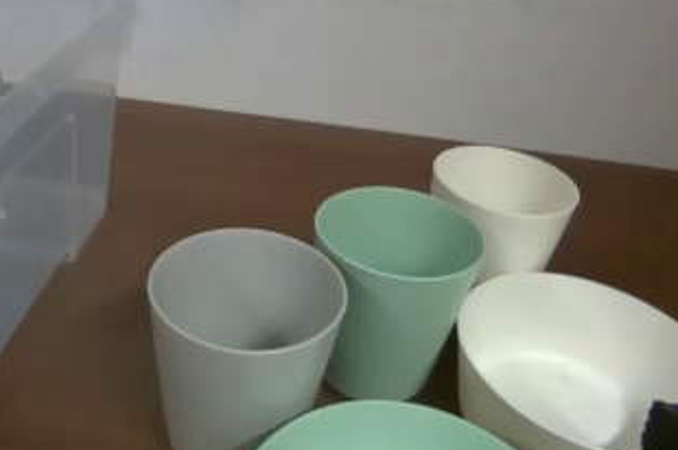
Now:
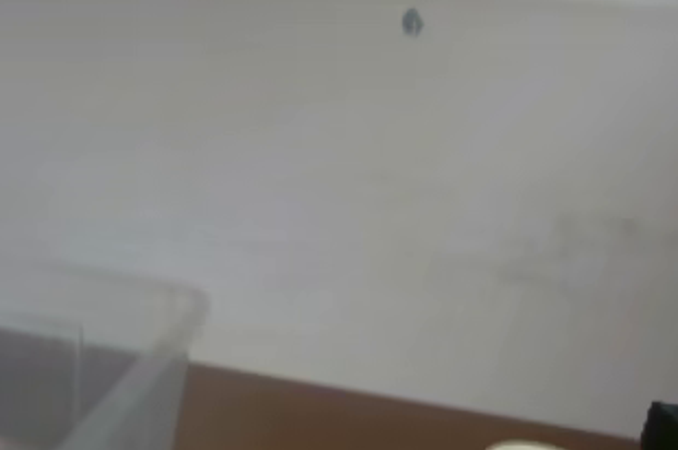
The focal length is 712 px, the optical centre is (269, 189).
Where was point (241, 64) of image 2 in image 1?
out of view
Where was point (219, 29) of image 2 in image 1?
out of view
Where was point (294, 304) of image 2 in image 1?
[238, 33]
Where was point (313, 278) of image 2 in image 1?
[258, 3]
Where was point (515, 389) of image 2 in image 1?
[469, 114]
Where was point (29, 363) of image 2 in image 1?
out of view
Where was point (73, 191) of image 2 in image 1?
out of view
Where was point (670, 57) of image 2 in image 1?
out of view
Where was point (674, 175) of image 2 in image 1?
out of view
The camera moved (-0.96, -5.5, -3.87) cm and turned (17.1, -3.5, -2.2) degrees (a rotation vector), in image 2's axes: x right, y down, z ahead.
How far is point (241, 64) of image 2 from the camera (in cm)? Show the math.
Same point in image 1: out of view, so can't triangulate
Depth ≈ 61.2 cm
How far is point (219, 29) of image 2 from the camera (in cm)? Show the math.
Same point in image 1: out of view, so can't triangulate
Depth ≈ 60.9 cm
